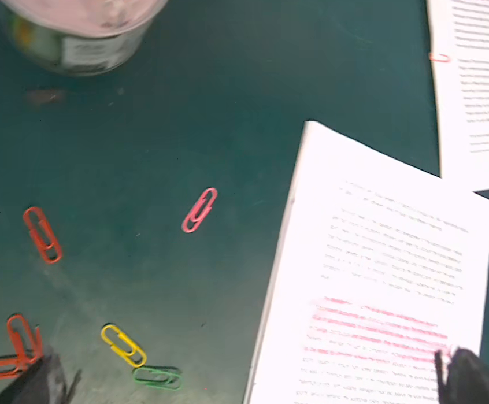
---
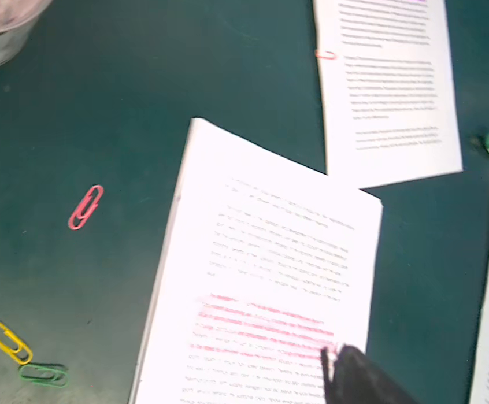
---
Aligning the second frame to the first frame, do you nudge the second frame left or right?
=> Right.
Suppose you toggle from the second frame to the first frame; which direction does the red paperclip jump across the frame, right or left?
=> Right.
